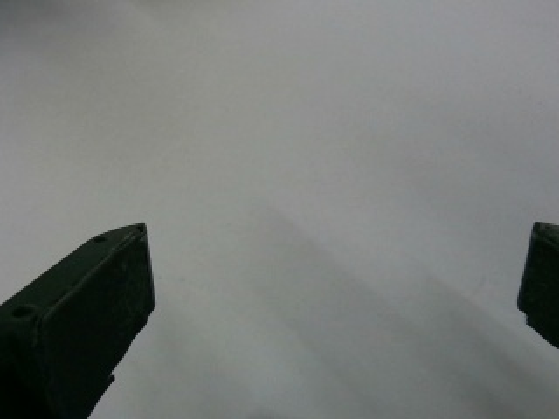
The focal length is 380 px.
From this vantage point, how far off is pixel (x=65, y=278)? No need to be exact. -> 69 mm
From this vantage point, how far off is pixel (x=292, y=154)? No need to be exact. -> 165 mm
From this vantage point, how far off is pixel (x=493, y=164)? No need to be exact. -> 144 mm
